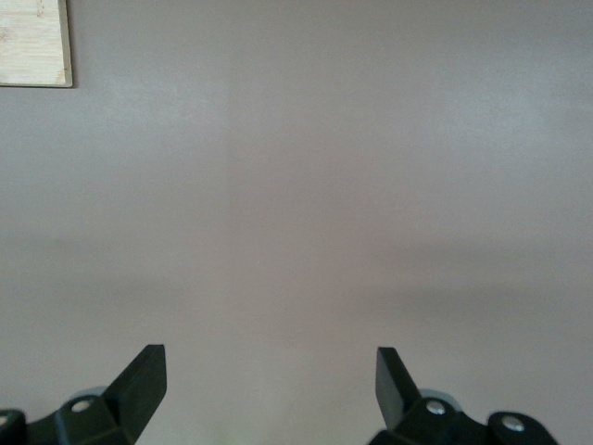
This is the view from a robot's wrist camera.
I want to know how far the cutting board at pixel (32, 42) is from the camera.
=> Estimated at 0.513 m.
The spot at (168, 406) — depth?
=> Somewhere near 0.623 m.
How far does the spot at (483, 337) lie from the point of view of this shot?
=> 0.585 m from the camera.
